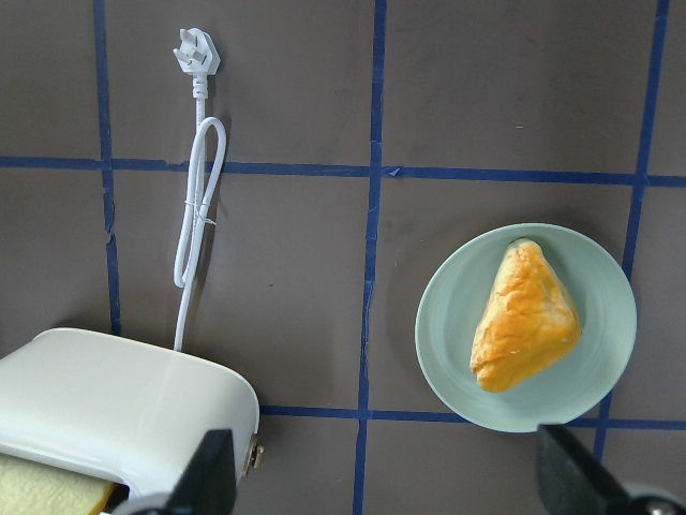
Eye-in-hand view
Q: What's the spatial distance between the surface at (507, 176) and the surface at (568, 397), in centimetres? No need to be exact.
A: 22 cm
Q: So how far away from us is the surface at (568, 397) in this picture, in centimetres? No need to be exact.
A: 47 cm
Q: Compute the norm of the vector from the surface at (430, 499) to the surface at (153, 479). I need it in centimetres. No need to be exact.
A: 30 cm
Q: Estimate the distance from the camera to the surface at (637, 338). I need it in centimetres. No need to be exact.
A: 47 cm
Q: Along the camera's optical axis, how much farther is the surface at (292, 328) than the surface at (153, 479), in centimetres? No need to be exact.
A: 15 cm
Q: Give me the range from the camera to the surface at (507, 176). I need it in centimetres. No need to be exact.
A: 45 cm
